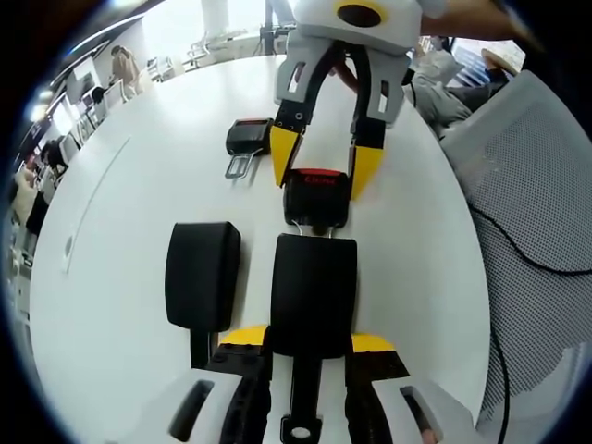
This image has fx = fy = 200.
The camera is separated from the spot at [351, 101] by 10 inches.
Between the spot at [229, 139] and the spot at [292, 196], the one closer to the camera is the spot at [292, 196].
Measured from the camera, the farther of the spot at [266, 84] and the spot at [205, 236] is the spot at [266, 84].
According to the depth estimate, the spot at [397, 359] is 3 inches from the camera.
